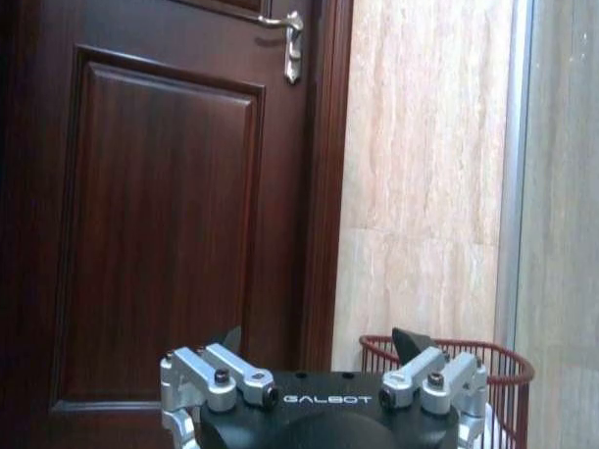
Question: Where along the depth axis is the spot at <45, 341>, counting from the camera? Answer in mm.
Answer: 722 mm

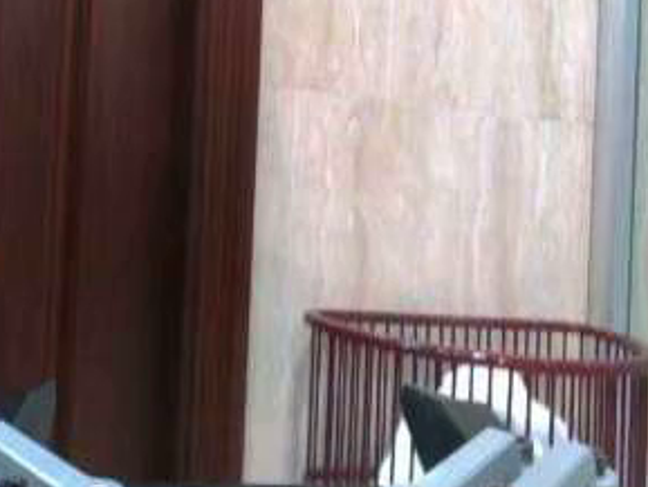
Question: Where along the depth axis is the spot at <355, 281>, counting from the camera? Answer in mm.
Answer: 919 mm

